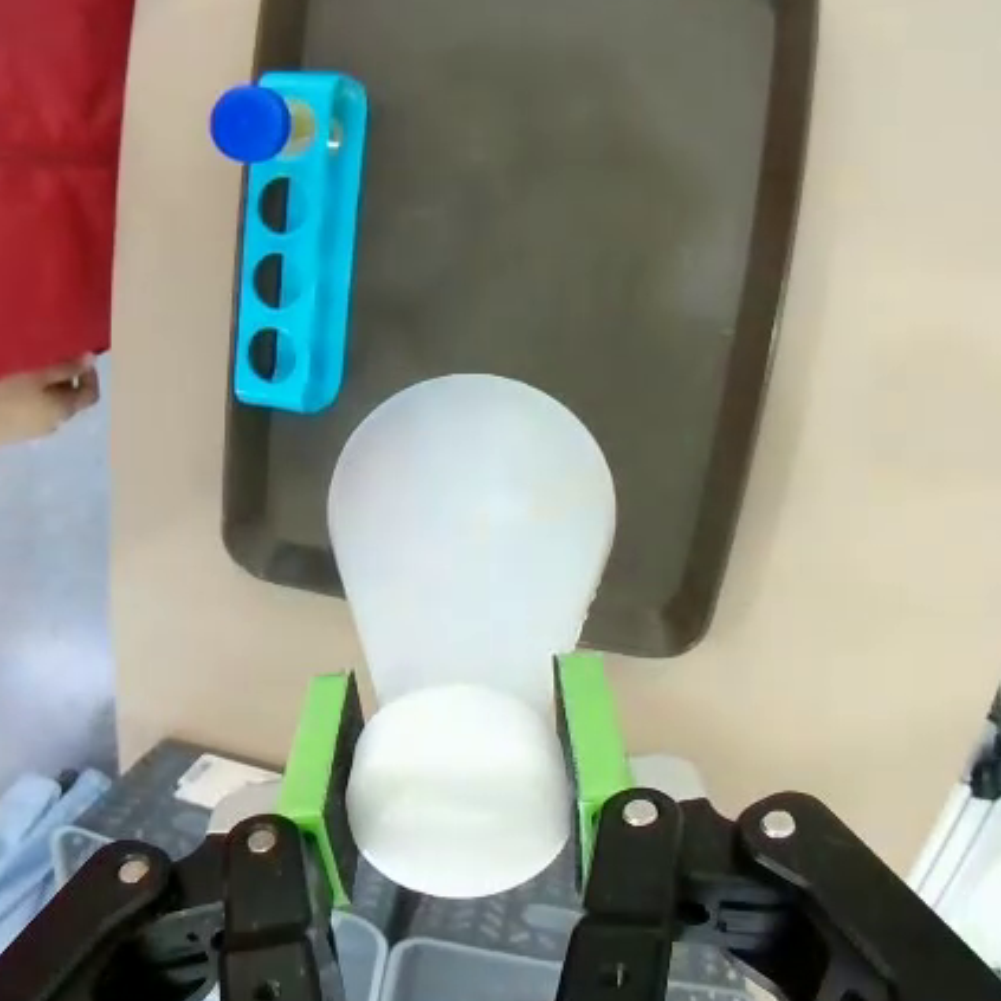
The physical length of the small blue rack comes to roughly 171 millimetres.
